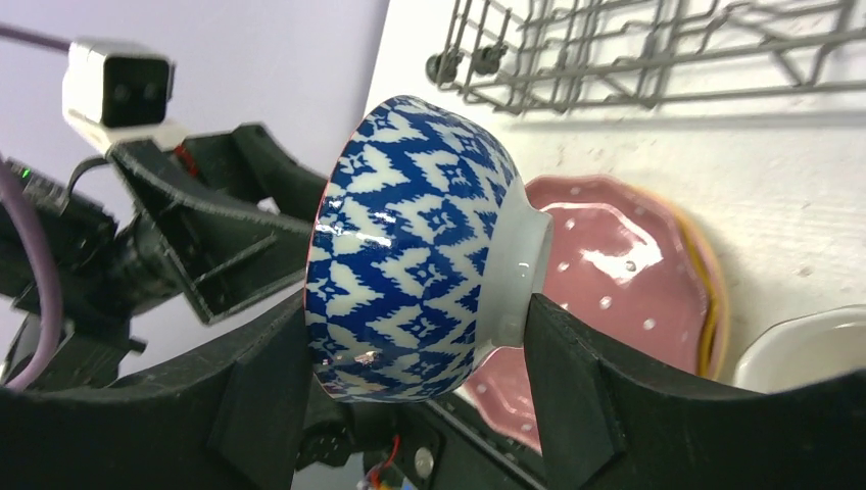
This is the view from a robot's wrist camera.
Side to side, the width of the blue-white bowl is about seven centimetres.
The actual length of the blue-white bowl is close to nine centimetres.
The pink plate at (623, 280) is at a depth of thirty centimetres.
